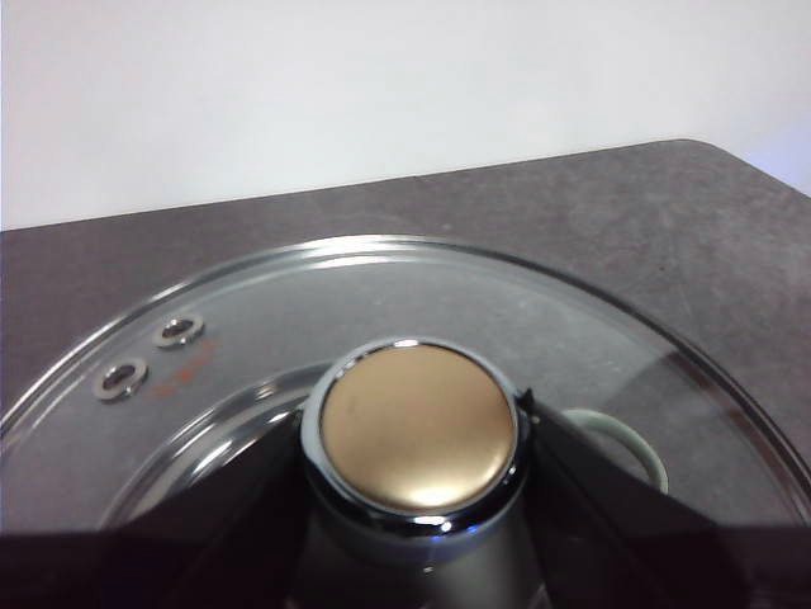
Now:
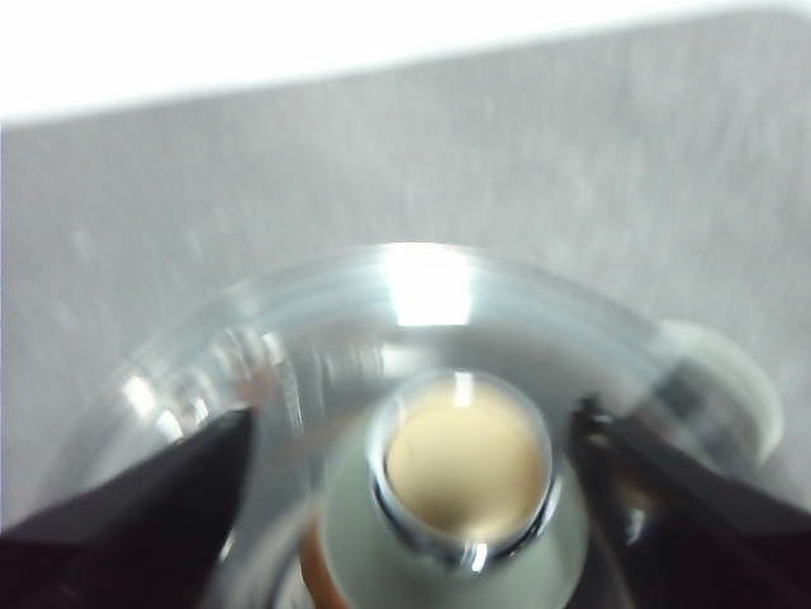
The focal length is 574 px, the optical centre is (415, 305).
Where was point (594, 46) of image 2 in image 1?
[538, 167]
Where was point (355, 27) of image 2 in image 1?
[333, 148]
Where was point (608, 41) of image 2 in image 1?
[550, 162]
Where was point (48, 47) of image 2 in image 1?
[61, 159]
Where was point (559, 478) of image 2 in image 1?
moved
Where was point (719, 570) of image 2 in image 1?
on the gripper
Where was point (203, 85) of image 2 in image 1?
[197, 193]
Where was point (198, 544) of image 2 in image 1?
on the gripper
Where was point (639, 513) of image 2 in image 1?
on the gripper
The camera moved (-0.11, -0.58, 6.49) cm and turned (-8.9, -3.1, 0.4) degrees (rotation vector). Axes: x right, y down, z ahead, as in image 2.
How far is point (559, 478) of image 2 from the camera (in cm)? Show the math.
Match in image 1: it moved, so can't triangulate
Depth by eye ≈ 14.7 cm
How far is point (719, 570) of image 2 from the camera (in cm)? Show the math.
Match in image 1: it moves with the camera, so can't triangulate
Depth by eye ≈ 8.4 cm
